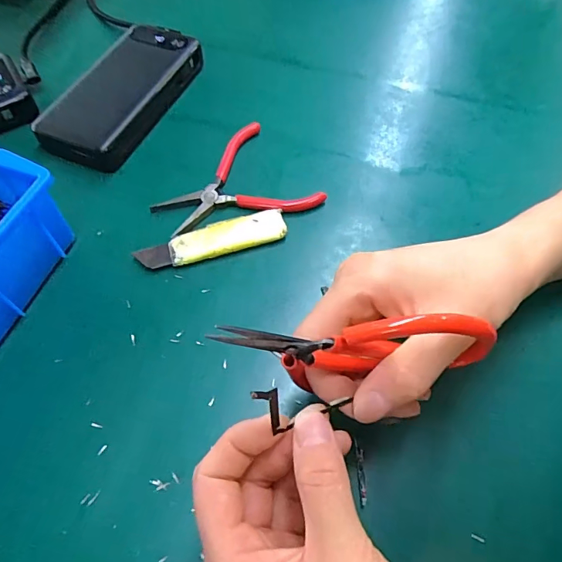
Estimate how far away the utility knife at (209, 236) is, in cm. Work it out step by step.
Opposite edges: (136, 261), (284, 221)
True size across the line of sight ≈ 10.8 cm
Apparent size = √((284 − 136)² + (261 − 221)²) = 153 px
Focal length ≈ 450 px
Depth = focal length × true size ÷ apparent size = 450 × 10.8 ÷ 153 = 31.8 cm
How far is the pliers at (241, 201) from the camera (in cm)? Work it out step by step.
Opposite edges: (151, 211), (254, 122)
True size across the line of sight ≈ 10.6 cm
Apparent size = √((254 − 151)² + (211 − 122)²) = 136 px
Depth = focal length × true size ÷ apparent size = 450 × 10.6 ÷ 136 = 35.1 cm
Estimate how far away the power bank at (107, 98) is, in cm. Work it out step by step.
Opposite edges: (62, 158), (186, 35)
True size across the line of sight ≈ 14.7 cm
Apparent size = √((186 − 62)² + (158 − 35)²) = 175 px
Depth = focal length × true size ÷ apparent size = 450 × 14.7 ÷ 175 = 37.8 cm
